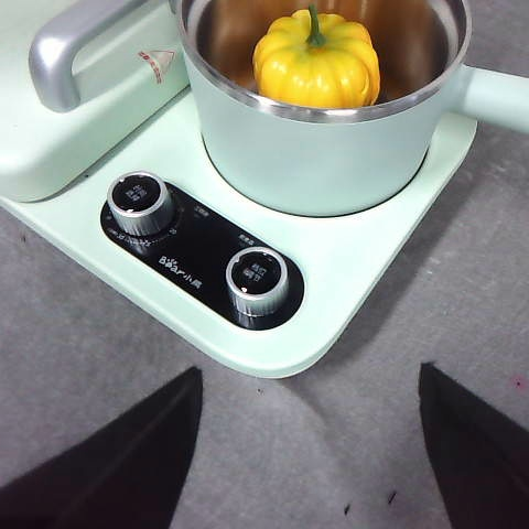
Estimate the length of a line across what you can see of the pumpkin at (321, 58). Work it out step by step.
Physical size ≈ 7.8 cm
Endpoints: (252, 58), (377, 58)
Size in the image = 377 − 252 = 125 px
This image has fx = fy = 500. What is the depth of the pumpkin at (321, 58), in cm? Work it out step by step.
Distance from the camera = focal length × physical size / size in the image = 500 × 7.8 / 125 = 31.2 cm
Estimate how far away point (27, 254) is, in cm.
34.5
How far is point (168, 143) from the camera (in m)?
0.33
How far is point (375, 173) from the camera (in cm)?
27.8
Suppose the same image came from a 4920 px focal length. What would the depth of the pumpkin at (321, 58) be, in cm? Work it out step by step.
Distance from the camera = focal length × physical size / size in the image = 4920 × 7.8 / 125 = 307.0 cm
